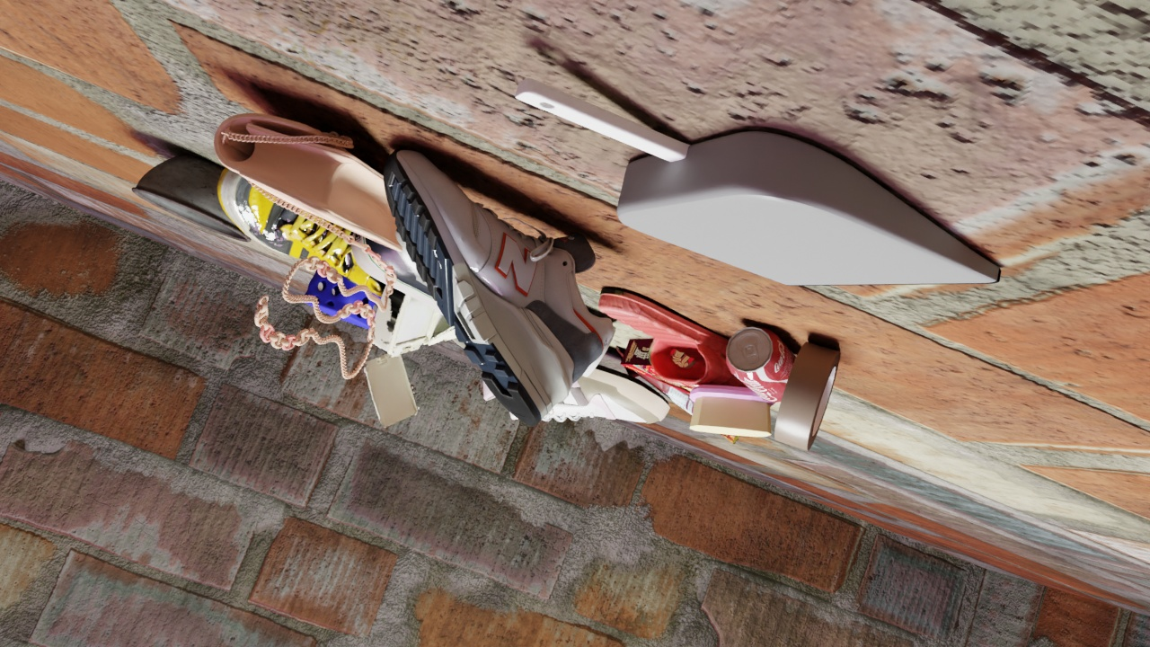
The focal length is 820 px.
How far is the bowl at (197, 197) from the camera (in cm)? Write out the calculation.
Opposite edges: (134, 188), (248, 239)
Actual size parallel to the image plane ≈ 15.6 cm
Apparent size = √((248 - 134)² + (239 - 188)²) = 125 px
Distance = focal length × actual size / apparent size = 820 × 15.6 / 125 = 102.3 cm
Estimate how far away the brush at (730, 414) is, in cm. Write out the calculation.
Opposite edges: (692, 409), (770, 412)
Actual size parallel to the image plane ≈ 8.9 cm
Apparent size = √((770 - 692)² + (412 - 409)²) = 78 px
Distance = focal length × actual size / apparent size = 820 × 8.9 / 78 = 93.6 cm
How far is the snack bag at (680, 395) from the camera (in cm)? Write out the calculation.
Opposite edges: (639, 338), (734, 444)
Actual size parallel to the image plane ≈ 20.9 cm
Apparent size = √((734 - 639)² + (444 - 338)²) = 142 px
Distance = focal length × actual size / apparent size = 820 × 20.9 / 142 = 120.7 cm
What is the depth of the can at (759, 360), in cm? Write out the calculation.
Opposite edges: (729, 339), (786, 383)
Actual size parallel to the image plane ≈ 6.9 cm
Apparent size = √((786 - 729)² + (383 - 339)²) = 72 px
Distance = focal length × actual size / apparent size = 820 × 6.9 / 72 = 78.6 cm
